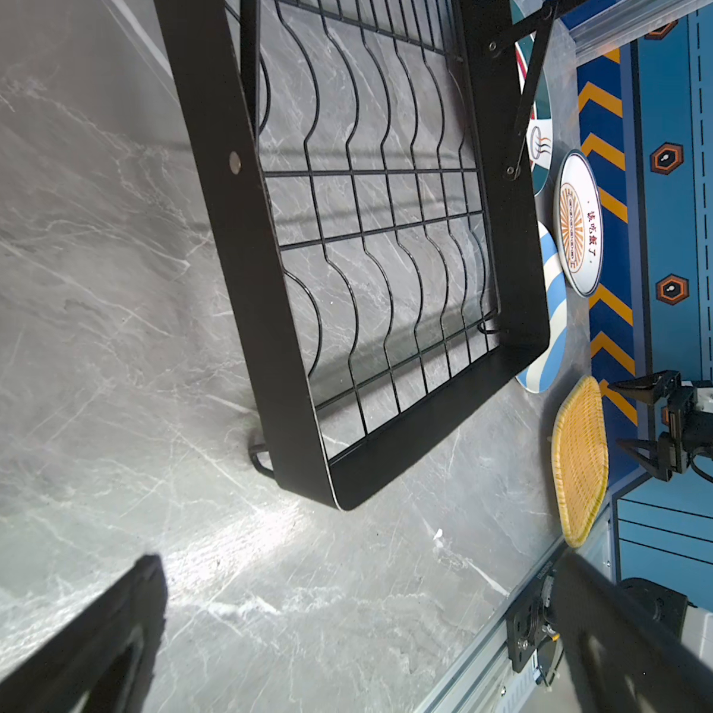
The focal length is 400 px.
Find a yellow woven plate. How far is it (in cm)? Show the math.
Position in the image: (577, 434)
Edge pixels: (574, 387), (586, 538)
Size in the image = sqrt((586 - 574)^2 + (538 - 387)^2) = 151 px
Actual size ≈ 21.7 cm
Distance from the camera = focal length * actual size / size in the image = 400 * 21.7 / 151 = 57.5 cm
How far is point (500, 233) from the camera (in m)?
0.379
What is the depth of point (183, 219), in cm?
21.0
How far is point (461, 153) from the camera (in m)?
0.366
